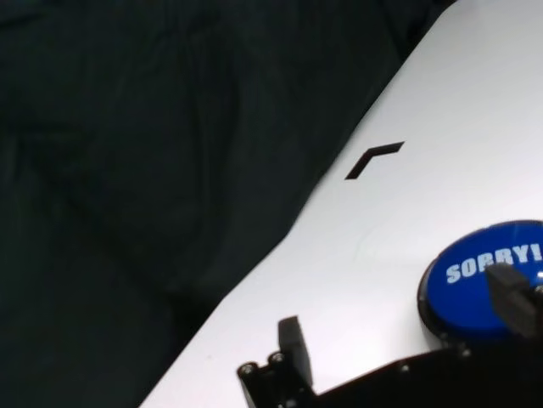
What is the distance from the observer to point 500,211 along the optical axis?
12.32 inches

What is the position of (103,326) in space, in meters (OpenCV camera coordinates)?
(-0.119, 0.077, 0.351)

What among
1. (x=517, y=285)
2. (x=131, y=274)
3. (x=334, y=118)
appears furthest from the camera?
(x=334, y=118)

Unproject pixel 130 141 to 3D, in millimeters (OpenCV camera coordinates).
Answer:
(-103, -50, 358)

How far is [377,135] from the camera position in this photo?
0.493 metres

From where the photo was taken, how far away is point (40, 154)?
329 millimetres

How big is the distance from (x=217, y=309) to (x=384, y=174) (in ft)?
0.579

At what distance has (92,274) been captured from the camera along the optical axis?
348 millimetres

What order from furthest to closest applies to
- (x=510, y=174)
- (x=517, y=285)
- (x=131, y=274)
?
(x=131, y=274), (x=510, y=174), (x=517, y=285)

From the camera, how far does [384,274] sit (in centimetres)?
32.7

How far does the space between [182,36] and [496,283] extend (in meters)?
0.286

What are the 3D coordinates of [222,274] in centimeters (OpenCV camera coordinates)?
(-4.5, 5.0, 41.5)

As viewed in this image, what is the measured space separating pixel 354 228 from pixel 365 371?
13.6 centimetres

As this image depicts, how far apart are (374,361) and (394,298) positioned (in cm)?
4.5

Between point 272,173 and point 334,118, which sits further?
point 334,118

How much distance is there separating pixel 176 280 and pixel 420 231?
190 millimetres

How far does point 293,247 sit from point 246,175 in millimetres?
71

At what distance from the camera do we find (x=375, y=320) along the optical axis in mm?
299

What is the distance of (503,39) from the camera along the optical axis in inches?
19.71

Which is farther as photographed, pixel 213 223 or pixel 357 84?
pixel 357 84

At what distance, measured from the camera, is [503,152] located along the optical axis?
35.7 cm

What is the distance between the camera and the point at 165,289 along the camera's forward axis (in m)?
0.402
